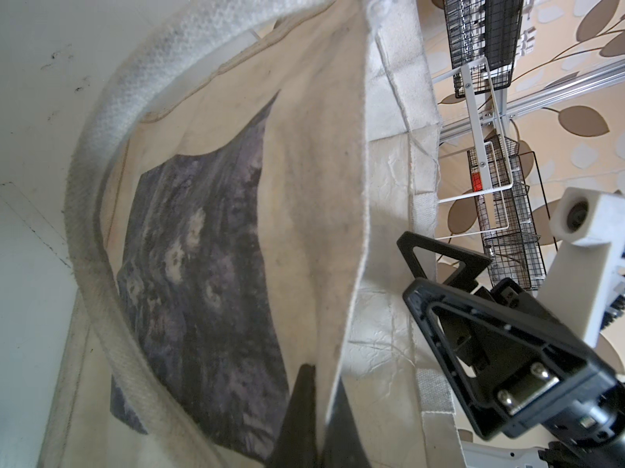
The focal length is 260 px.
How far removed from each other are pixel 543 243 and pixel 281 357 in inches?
32.87

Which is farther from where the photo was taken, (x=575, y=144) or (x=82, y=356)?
(x=575, y=144)

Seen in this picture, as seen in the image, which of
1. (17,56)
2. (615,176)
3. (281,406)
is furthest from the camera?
(615,176)

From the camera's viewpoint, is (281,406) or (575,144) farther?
(575,144)

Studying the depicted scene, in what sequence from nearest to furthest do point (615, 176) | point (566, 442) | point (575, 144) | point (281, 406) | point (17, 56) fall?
point (281, 406), point (566, 442), point (17, 56), point (615, 176), point (575, 144)

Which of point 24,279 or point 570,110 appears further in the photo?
point 570,110

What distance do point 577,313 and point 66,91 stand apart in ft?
1.460

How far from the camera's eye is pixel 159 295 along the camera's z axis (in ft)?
0.521

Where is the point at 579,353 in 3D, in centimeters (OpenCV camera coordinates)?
(12.0, 5.0, 11.2)

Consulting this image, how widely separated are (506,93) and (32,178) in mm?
955

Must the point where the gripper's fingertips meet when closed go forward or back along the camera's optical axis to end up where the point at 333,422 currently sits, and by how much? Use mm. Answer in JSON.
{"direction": "back", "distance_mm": 27}

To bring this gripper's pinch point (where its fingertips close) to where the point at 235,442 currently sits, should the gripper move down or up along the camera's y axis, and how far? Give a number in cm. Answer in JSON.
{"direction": "down", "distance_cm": 4.0}

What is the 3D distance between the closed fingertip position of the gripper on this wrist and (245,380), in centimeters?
4.5

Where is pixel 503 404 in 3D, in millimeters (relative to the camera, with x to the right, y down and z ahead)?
(95, 79, 127)

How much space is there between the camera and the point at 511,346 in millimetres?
137

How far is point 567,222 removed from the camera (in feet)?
0.532

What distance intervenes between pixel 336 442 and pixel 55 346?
11.12 inches

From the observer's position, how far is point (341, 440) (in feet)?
0.206

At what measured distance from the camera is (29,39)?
0.249 meters

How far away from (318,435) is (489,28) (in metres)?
0.512

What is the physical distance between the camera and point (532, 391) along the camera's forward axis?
0.120m

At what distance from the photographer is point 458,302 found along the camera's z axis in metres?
0.137

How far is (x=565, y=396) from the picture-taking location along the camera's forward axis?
0.380ft

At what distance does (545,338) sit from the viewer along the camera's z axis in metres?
0.117

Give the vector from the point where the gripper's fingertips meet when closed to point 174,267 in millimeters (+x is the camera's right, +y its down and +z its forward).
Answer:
(-79, -34, 54)

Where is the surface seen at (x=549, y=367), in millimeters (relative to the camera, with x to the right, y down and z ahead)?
(111, 59, 118)

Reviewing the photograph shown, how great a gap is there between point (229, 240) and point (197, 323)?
48 mm
